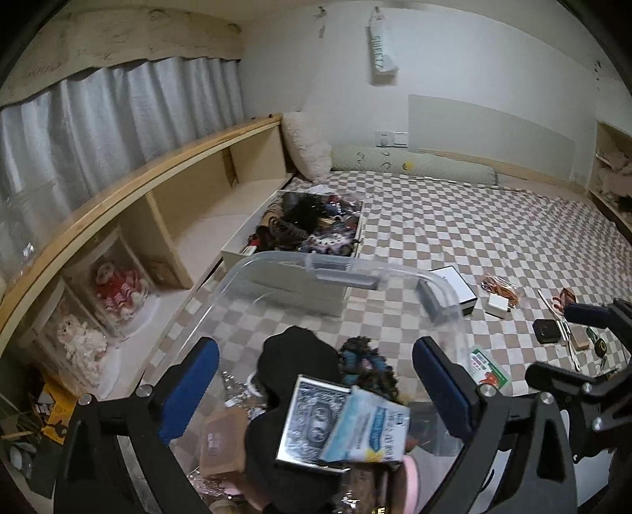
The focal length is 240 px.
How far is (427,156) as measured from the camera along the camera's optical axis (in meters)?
1.005

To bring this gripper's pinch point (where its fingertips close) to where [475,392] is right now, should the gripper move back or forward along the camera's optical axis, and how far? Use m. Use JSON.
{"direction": "back", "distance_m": 0.067}

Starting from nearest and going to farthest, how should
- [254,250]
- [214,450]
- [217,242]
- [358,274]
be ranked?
[214,450], [358,274], [254,250], [217,242]

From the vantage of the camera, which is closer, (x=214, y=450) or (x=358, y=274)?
(x=214, y=450)

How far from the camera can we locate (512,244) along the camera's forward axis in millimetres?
588

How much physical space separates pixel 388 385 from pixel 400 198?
0.810m

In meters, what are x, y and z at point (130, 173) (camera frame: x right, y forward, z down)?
(-0.558, 0.544, -0.296)

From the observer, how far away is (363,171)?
1.077 metres

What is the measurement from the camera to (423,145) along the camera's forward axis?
41.17 inches

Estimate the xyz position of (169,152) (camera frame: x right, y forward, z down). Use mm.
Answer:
(-524, 701, -434)

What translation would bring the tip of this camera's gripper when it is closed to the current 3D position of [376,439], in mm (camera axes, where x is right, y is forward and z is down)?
(55, 37, 110)

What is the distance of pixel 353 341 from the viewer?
275mm

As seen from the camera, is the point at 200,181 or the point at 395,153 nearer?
the point at 200,181

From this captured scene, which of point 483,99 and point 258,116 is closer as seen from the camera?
point 483,99

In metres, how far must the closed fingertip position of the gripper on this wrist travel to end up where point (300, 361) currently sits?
0.146

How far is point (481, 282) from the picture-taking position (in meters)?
0.501

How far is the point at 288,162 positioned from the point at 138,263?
80.3cm

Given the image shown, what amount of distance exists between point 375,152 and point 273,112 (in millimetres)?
590

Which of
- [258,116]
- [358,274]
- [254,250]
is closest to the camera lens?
[358,274]

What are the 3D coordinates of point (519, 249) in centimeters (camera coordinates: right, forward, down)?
(65.7, 56.5, -6.7)

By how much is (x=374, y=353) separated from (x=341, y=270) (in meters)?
0.108

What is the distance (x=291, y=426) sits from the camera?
0.582 feet

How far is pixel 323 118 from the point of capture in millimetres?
1090

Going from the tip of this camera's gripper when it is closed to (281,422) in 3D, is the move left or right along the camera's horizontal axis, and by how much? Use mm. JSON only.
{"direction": "left", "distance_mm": 29}

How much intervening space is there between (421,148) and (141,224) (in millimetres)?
1248

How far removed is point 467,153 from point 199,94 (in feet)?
4.367

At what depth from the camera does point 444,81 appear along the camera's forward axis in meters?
0.782
